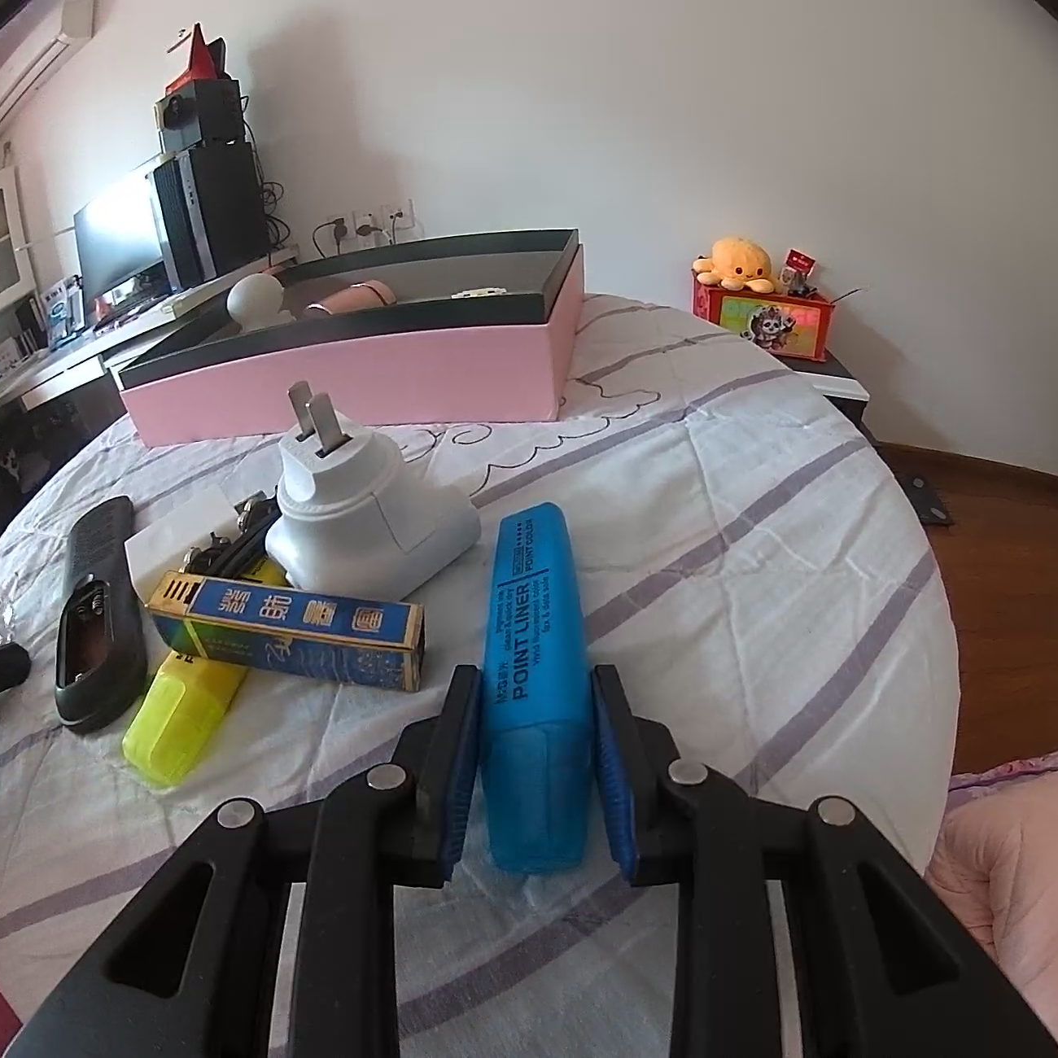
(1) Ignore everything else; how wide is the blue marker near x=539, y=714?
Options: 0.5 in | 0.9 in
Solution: 0.9 in
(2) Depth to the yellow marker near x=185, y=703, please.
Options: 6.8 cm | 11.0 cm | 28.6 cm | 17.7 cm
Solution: 11.0 cm
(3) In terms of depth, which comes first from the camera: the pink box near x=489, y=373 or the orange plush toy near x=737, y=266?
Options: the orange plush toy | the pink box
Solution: the pink box
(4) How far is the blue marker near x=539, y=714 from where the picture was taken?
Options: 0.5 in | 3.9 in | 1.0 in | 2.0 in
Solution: 3.9 in
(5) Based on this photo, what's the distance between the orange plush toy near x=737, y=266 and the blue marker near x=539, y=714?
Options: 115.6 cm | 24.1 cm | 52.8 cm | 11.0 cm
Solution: 115.6 cm
